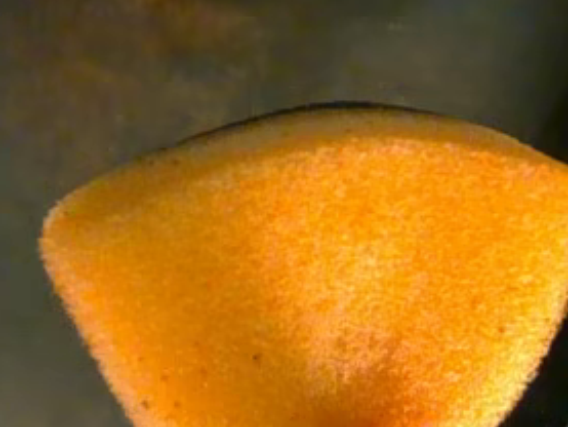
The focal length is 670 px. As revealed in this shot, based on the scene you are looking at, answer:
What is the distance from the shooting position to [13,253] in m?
0.169

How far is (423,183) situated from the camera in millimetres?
74

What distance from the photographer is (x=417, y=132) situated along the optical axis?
0.075 metres

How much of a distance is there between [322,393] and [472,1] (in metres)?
0.097

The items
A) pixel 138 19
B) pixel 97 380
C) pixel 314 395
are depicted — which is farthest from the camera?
pixel 97 380

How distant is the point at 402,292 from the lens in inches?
2.92

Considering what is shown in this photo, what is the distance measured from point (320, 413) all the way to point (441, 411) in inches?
0.57

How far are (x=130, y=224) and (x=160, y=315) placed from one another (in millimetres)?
10

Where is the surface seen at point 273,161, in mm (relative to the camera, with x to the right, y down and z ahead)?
(-1, -6, 73)

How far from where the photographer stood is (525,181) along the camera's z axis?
0.077 m

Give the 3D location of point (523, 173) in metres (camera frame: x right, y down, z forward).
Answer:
(0.028, -0.005, 0.077)

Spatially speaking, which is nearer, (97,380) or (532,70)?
(532,70)

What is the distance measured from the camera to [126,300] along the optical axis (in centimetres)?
7.4

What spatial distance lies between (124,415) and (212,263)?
147 mm

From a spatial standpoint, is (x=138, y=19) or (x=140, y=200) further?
(x=138, y=19)

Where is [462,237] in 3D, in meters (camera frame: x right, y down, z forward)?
(0.021, 0.003, 0.076)

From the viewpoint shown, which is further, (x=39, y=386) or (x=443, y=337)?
(x=39, y=386)

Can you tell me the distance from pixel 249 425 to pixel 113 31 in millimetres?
94

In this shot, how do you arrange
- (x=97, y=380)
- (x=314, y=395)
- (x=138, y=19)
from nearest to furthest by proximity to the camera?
(x=314, y=395) < (x=138, y=19) < (x=97, y=380)

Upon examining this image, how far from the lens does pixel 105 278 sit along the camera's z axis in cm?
7.4

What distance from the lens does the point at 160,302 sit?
74 mm

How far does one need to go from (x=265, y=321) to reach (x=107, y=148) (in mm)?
93

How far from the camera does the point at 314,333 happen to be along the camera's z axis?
0.073m
